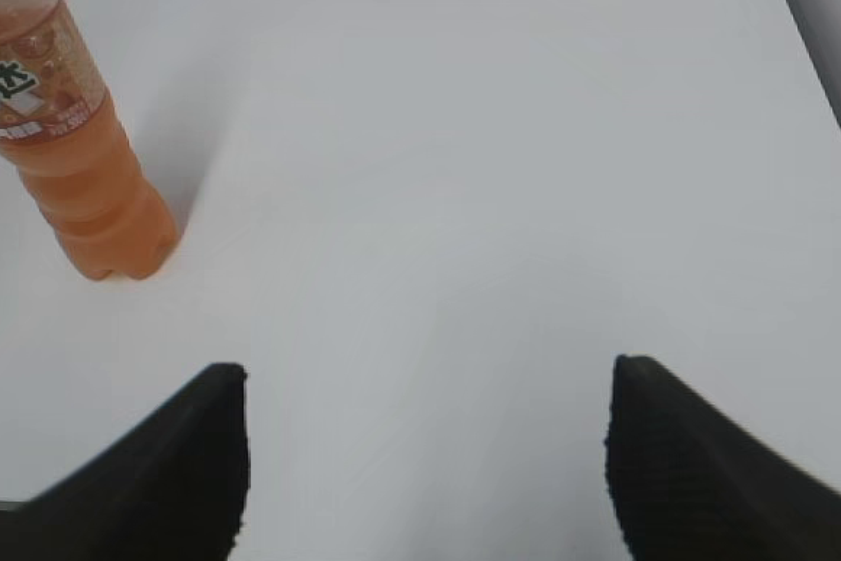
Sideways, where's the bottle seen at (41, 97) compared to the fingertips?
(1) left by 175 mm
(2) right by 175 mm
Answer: (1) left by 175 mm
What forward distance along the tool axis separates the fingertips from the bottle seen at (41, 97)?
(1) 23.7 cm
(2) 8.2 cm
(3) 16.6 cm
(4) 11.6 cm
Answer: (1) 23.7 cm
